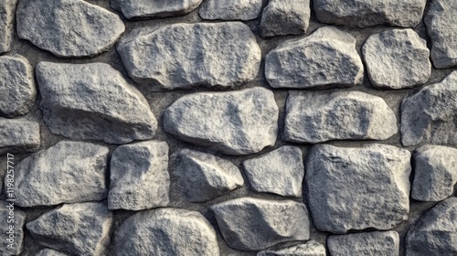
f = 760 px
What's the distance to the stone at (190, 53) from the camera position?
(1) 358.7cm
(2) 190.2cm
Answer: 2
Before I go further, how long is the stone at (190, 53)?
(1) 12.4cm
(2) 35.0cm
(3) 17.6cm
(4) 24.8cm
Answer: 2
